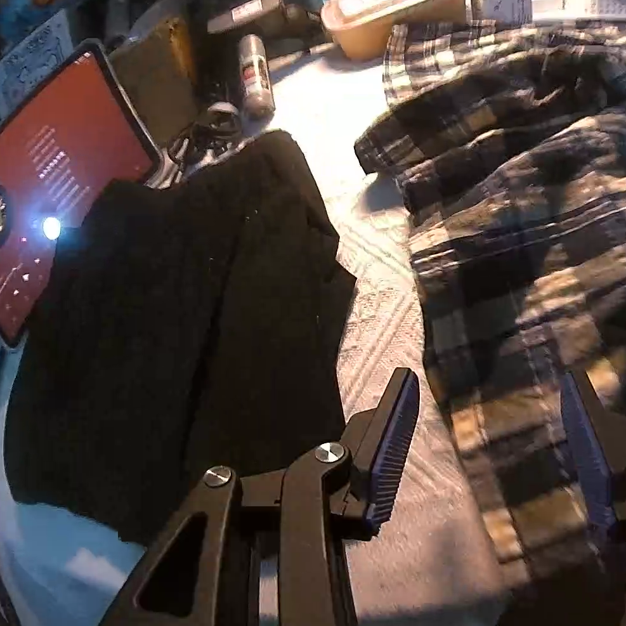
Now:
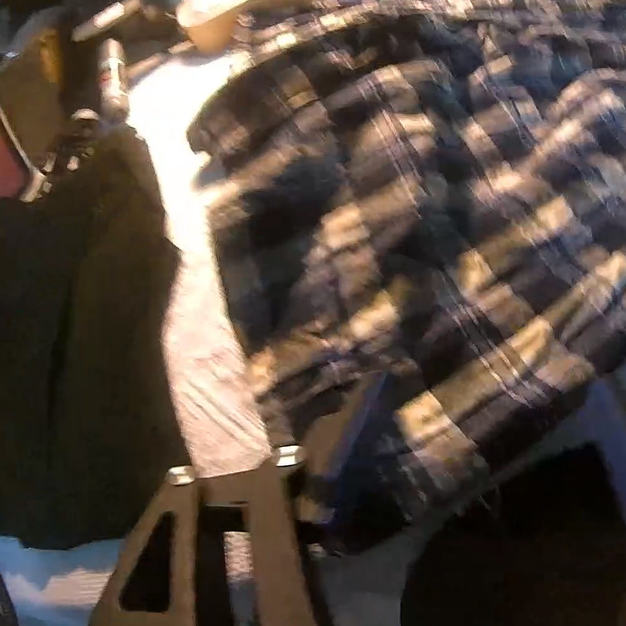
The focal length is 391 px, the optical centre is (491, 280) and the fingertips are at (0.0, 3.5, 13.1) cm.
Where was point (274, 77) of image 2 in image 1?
[457, 106]
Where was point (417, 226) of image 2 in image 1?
out of view
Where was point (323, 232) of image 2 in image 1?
[537, 293]
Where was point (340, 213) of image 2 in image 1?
[555, 275]
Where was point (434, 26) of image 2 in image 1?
[614, 69]
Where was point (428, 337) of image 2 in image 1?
out of view
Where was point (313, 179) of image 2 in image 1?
[524, 235]
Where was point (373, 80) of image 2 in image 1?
[577, 133]
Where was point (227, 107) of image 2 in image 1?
[401, 128]
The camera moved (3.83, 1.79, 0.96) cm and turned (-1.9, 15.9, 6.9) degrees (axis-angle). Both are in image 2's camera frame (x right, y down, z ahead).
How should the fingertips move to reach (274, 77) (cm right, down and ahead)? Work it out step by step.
In image 1: (457, 106)
Lens distortion: too large to triangulate
Depth ≈ 17.3 cm
Right of the camera ≈ -12.2 cm
Down from the camera ≈ -11.4 cm
From the fingertips = (right, down, depth) − fingertips = (-12.2, -11.4, 17.3) − (0.0, 3.5, 13.1) = (-12.2, -14.9, 4.2) cm
Would the fingertips close on that exact spot? no
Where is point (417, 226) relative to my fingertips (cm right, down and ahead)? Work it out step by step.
In image 1: out of view, so can't triangulate
Depth ≈ 14.3 cm
Right of the camera = (x − centre x) × depth / focal length = (417 − 491) × 14.3 / 391 = -2.7 cm
Down from the camera = (y − centre y) × depth / focal length = (226 − 280) × 14.3 / 391 = -2.0 cm
From the fingertips = (right, down, depth) − fingertips = (-2.7, -2.0, 14.3) − (0.0, 3.5, 13.1) = (-2.7, -5.5, 1.2) cm
Would the fingertips close on that exact spot? no
